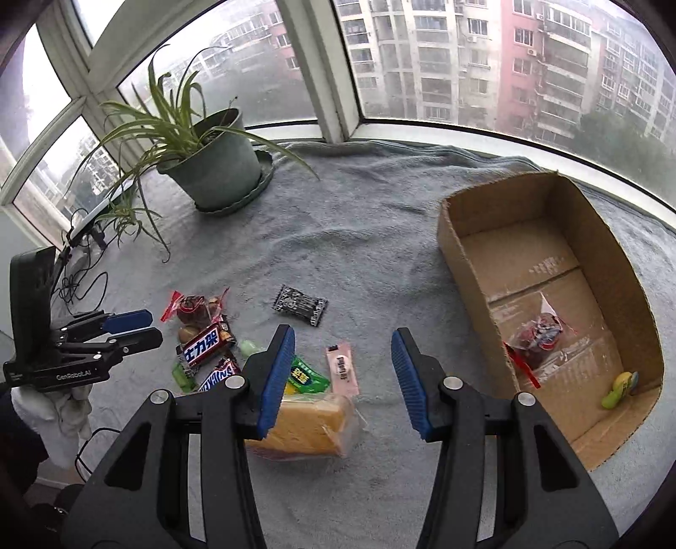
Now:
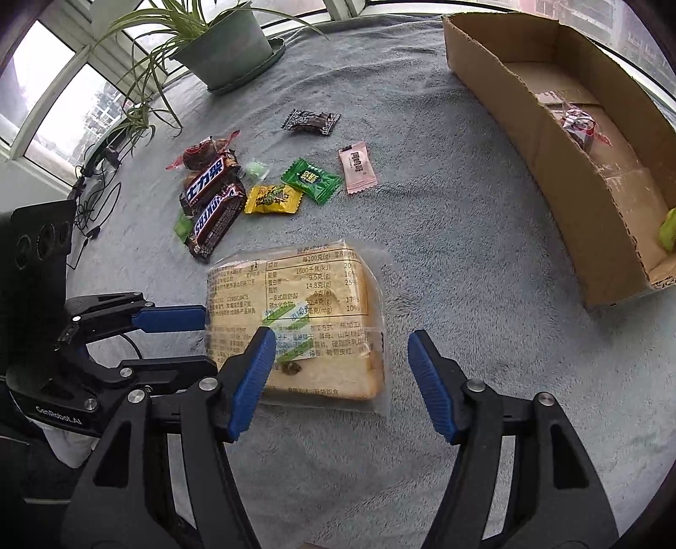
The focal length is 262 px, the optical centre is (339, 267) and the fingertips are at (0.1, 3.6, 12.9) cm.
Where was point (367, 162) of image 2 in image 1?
[350, 370]
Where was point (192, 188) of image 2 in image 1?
[189, 350]
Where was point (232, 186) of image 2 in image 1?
[228, 361]
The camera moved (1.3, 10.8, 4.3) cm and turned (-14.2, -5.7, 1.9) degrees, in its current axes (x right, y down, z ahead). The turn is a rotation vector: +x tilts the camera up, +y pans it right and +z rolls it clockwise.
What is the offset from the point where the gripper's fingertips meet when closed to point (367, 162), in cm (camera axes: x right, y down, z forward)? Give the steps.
Same point in image 1: (350, 370)
Lens distortion: too large to triangulate
Estimated depth ≈ 17.7 cm
Right of the camera ≈ 2.0 cm
Down from the camera ≈ -7.6 cm
From the fingertips = (right, down, depth) - fingertips = (2.0, -7.6, 17.7) - (0.1, 3.6, 12.9) = (1.9, -11.2, 4.8) cm
Would closing now pinch that exact spot? no
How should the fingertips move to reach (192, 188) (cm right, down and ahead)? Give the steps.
Same point in image 1: (189, 350)
Lens distortion: too large to triangulate
Estimated depth ≈ 21.7 cm
Right of the camera ≈ -14.4 cm
Down from the camera ≈ -7.7 cm
From the fingertips = (right, down, depth) - fingertips = (-14.4, -7.7, 21.7) - (0.1, 3.6, 12.9) = (-14.5, -11.3, 8.8) cm
Would closing now pinch that exact spot? no
